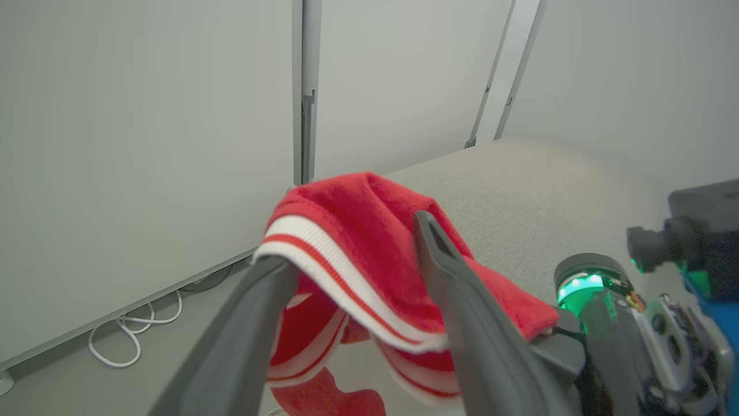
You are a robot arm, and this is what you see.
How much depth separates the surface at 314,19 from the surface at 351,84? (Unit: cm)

About 15.8 centimeters.

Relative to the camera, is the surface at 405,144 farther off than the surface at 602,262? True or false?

True.

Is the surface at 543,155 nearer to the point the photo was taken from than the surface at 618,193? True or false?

False.

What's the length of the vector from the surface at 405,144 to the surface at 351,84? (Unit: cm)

About 39.9 centimeters.

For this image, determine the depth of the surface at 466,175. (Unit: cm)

About 68.7 centimeters.

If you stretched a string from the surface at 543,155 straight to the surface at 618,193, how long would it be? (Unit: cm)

About 23.1 centimeters.

